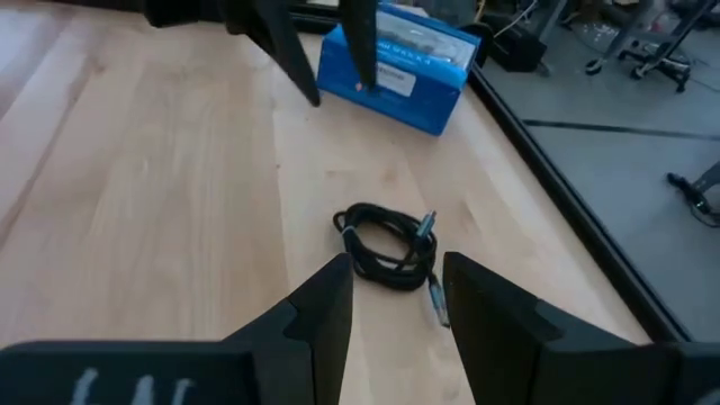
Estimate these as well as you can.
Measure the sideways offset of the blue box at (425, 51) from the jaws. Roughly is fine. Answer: right 69 millimetres
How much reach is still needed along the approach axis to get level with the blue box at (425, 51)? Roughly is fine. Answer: 371 millimetres
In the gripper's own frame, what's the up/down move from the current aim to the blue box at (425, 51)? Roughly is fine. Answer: up 75 millimetres
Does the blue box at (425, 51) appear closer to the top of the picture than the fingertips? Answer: yes
